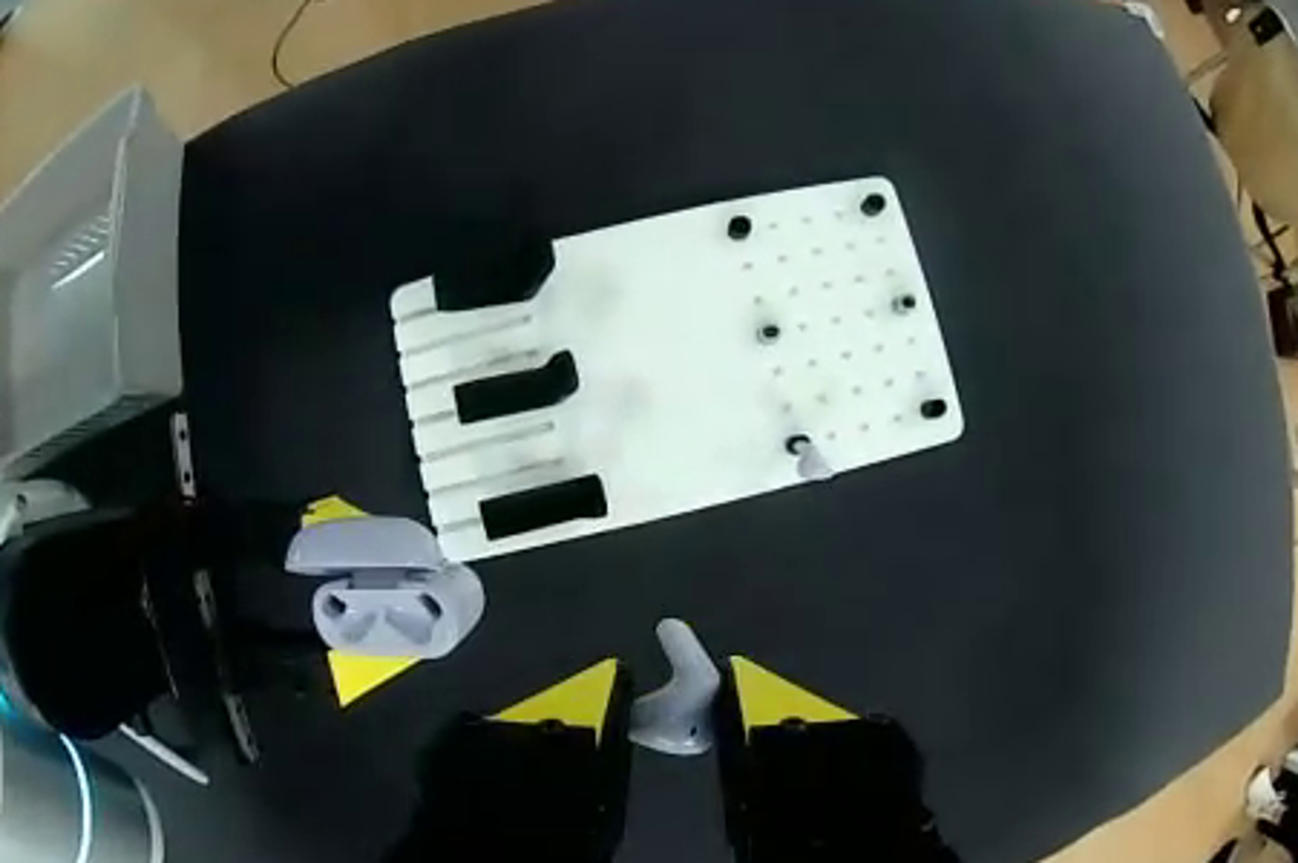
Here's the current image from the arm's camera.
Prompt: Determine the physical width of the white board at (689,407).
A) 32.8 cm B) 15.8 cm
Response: B

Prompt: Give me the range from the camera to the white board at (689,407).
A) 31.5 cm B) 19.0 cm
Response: A

